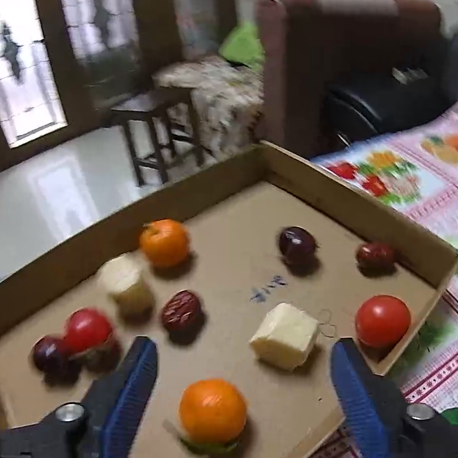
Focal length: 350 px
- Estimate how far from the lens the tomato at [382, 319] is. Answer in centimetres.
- 18.4 centimetres
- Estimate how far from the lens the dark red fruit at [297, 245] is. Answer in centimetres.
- 23.6 centimetres
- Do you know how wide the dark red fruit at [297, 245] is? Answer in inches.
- 1.0 inches
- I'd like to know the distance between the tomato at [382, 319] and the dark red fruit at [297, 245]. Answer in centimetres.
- 7.9 centimetres
